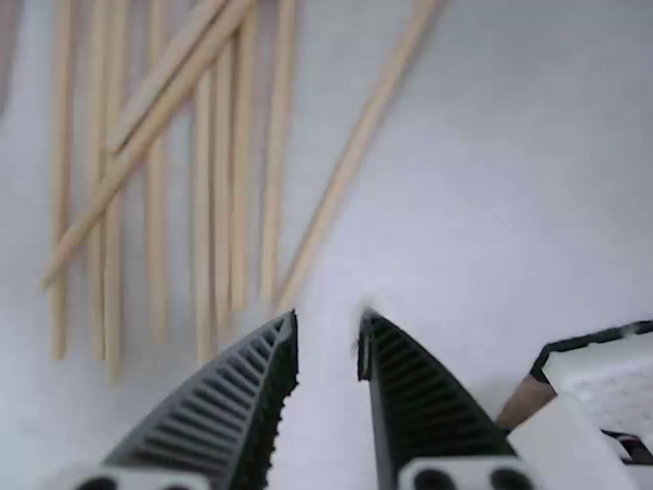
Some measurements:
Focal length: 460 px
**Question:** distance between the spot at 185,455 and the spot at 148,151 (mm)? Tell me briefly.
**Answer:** Approximately 107 mm.

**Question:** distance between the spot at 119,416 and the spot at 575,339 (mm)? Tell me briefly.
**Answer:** Approximately 193 mm.

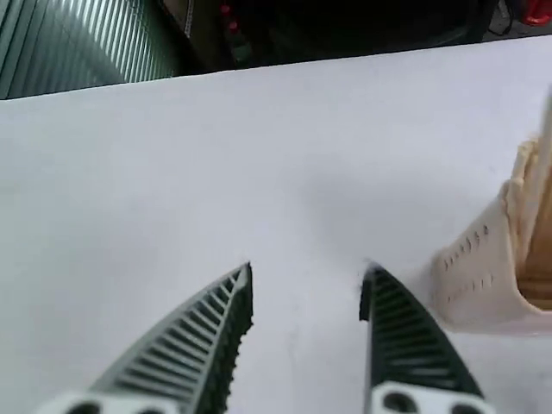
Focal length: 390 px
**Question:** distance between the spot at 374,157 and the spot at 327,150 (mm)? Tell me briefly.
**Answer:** Approximately 50 mm.

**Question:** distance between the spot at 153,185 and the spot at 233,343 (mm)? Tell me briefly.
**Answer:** Approximately 366 mm.

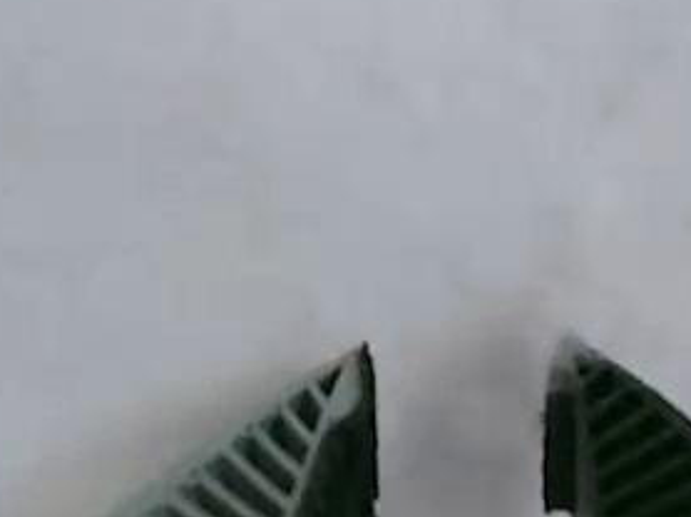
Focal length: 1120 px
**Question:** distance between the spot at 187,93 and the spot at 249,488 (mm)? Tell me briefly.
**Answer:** Approximately 49 mm.

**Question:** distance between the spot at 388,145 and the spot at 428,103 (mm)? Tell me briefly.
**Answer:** Approximately 7 mm.

